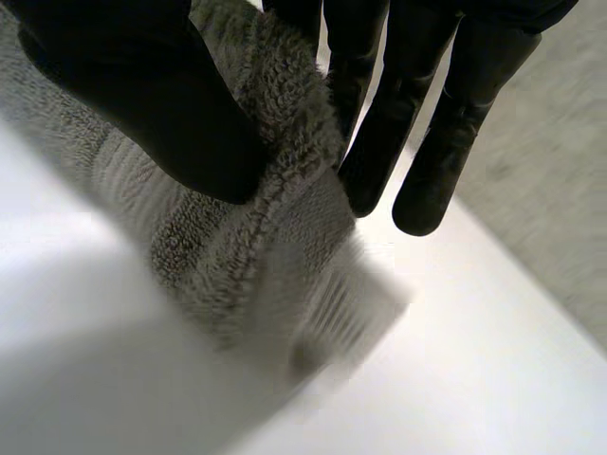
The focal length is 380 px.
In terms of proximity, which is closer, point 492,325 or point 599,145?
point 492,325

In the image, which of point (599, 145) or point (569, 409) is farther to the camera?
point (599, 145)

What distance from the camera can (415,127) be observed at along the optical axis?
60.6 centimetres

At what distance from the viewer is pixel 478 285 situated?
363 mm

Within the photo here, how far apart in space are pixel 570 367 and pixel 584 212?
0.736 feet

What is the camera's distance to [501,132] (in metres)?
0.535

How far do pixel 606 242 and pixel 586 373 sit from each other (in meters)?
0.188

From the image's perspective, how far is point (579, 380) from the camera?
353 mm

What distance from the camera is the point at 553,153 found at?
1.640 feet

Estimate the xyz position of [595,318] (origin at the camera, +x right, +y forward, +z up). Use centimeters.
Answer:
(39.0, 48.9, -12.4)

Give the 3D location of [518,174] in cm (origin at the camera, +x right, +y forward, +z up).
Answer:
(31.0, 52.8, 7.0)

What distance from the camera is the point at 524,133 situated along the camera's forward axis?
20.40 inches

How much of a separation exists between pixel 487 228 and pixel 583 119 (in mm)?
183

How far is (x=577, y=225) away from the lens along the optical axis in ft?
1.614

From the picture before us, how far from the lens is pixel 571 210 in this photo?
0.495 meters

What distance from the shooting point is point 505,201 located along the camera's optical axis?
1.772ft

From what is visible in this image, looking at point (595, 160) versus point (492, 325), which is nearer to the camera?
point (492, 325)

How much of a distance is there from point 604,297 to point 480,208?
0.624ft

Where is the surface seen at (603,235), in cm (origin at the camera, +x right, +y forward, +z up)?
(39.1, 47.7, -1.4)

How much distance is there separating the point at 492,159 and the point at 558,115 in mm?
95

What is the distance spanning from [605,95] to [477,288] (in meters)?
0.326
